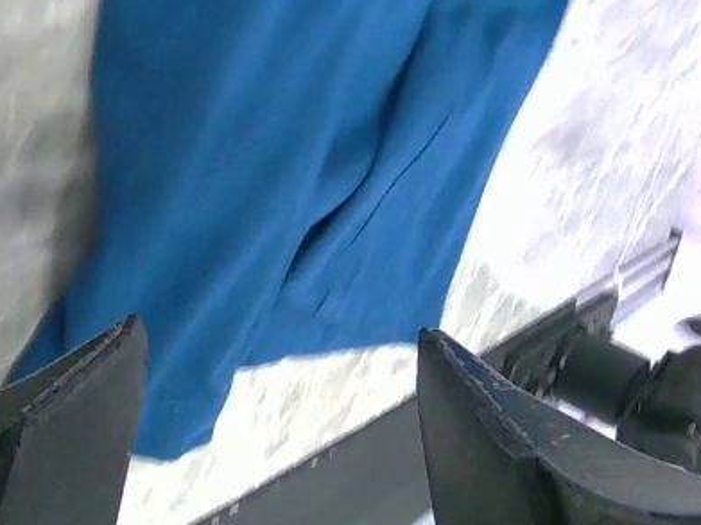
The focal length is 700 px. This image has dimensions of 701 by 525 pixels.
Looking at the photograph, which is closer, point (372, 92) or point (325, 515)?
point (372, 92)

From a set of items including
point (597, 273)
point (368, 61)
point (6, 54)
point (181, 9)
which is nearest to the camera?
point (6, 54)

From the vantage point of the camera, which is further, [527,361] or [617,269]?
[617,269]

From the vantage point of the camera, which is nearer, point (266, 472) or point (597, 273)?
point (266, 472)

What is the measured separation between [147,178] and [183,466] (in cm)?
13.5

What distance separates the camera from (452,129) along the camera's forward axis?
11.75 inches

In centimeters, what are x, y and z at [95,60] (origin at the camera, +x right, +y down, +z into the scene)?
(-6.8, -5.4, 18.2)

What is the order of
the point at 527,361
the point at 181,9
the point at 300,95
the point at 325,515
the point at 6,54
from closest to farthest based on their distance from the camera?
1. the point at 6,54
2. the point at 181,9
3. the point at 300,95
4. the point at 325,515
5. the point at 527,361

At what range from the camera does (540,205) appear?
455 mm

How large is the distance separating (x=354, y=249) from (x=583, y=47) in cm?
21.9

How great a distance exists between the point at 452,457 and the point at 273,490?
0.237 meters

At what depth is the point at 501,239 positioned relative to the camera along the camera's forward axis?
427 mm

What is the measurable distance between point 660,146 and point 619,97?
0.465ft

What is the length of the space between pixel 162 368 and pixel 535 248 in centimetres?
31.2

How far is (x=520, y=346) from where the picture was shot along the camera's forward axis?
1.698 feet

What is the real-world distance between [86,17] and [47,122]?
29 mm

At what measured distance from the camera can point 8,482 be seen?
81 millimetres

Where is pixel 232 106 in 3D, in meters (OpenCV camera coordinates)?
(-0.035, -0.046, 0.207)

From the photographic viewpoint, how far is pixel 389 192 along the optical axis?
295 mm

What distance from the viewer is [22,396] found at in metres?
0.097

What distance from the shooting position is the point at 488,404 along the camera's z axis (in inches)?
3.99

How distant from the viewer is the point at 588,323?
0.592 metres

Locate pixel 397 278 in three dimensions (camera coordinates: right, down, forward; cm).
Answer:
(2.1, 0.8, 33.0)
